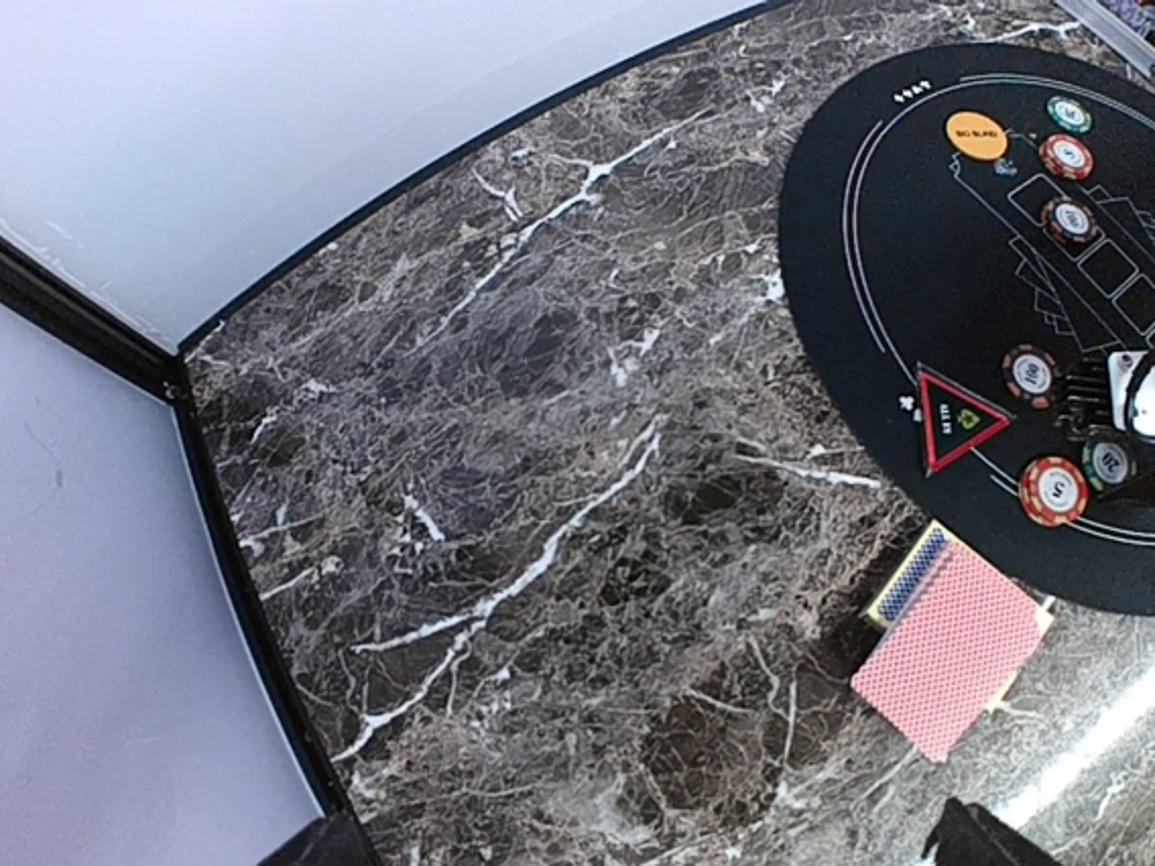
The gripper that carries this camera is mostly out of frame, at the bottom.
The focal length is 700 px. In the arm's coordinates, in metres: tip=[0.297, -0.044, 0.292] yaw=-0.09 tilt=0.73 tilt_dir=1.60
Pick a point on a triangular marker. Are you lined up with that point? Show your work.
Triangular marker: at (960, 417)
Where the gripper would land if lowered straight down: (702, 745)
Error right in the picture ≈ 0.163 m
Error up in the picture ≈ 0.177 m
Picture right, in the arm's axes = (cos(yaw), sin(yaw)) = (cos(-0.09), sin(-0.09)) = (0.996, -0.090)
Picture up, in the arm's axes = (-sin(yaw), cos(yaw)) = (0.090, 0.996)
Move = error right · picture right + error up · picture up = 0.163 · (0.996, -0.090) + 0.177 · (0.090, 0.996) = (0.178, 0.162) m
Target = tip + move = (0.297, -0.044) + (0.178, 0.162) = (0.475, 0.118) m
Distance to move = √(0.178² + 0.162²) = 0.241 m
Lined up (within 0.02 m)? 0.241 ≥ 0.02, so no
